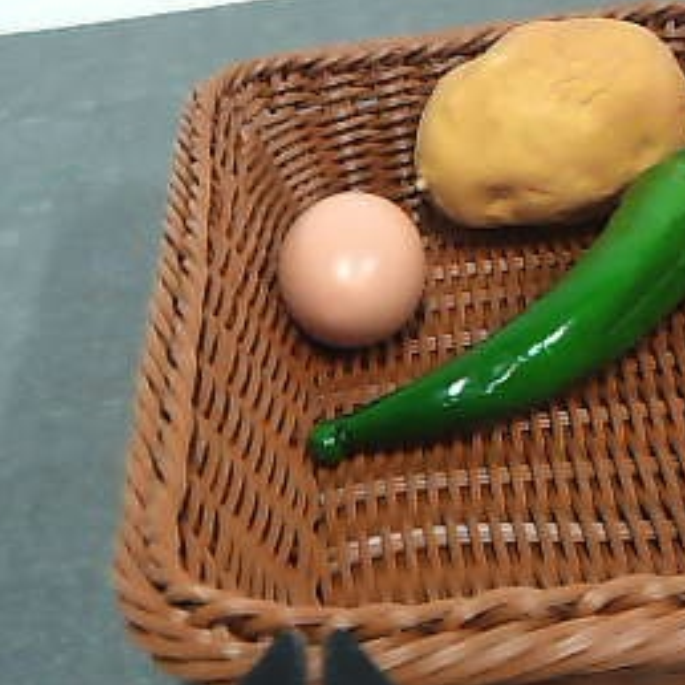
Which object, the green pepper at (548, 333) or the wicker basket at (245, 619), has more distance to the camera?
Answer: green pepper
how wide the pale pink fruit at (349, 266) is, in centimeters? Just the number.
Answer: 4.1
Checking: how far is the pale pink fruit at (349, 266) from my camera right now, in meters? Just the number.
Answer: 0.337
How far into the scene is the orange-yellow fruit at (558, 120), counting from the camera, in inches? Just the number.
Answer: 14.4
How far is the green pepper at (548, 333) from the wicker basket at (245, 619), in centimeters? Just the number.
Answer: 14.5
